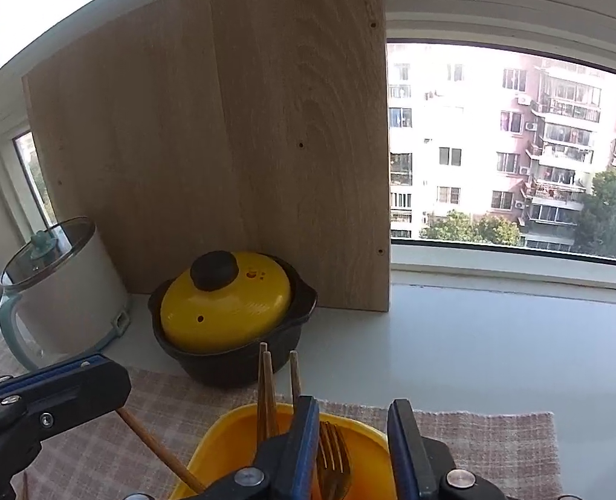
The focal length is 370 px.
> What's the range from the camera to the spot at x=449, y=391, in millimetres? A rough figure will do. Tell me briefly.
Looking through the camera, the spot at x=449, y=391 is about 335 mm away.
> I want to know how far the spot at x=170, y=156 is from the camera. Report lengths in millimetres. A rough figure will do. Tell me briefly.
The distance between the lens and the spot at x=170, y=156 is 427 mm.
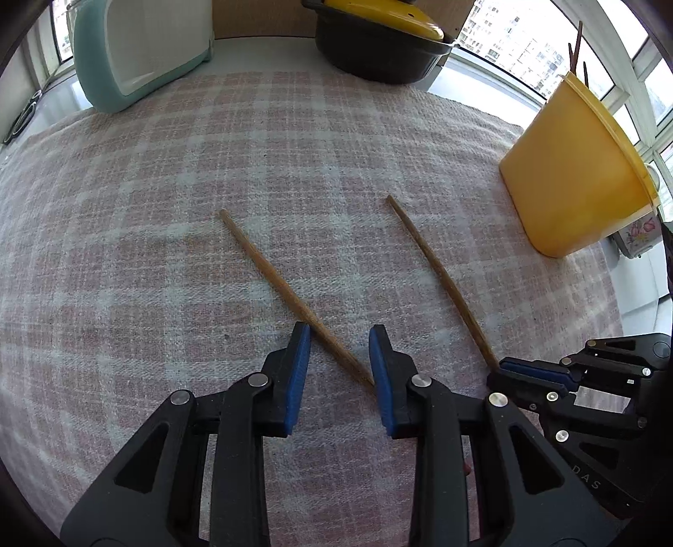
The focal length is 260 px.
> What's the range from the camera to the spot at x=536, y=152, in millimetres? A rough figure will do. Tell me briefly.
Looking through the camera, the spot at x=536, y=152 is about 168 mm away.
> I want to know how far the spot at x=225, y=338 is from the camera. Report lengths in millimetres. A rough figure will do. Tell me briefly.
The distance between the lens and the spot at x=225, y=338 is 116 mm.
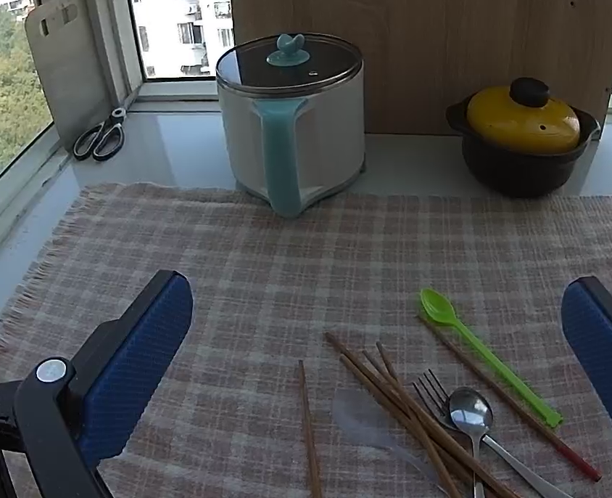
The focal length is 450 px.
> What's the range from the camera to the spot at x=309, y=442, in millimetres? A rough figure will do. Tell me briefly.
Looking through the camera, the spot at x=309, y=442 is about 323 mm away.
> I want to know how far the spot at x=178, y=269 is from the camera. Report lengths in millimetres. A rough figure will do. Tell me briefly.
The distance between the lens and the spot at x=178, y=269 is 461 mm.
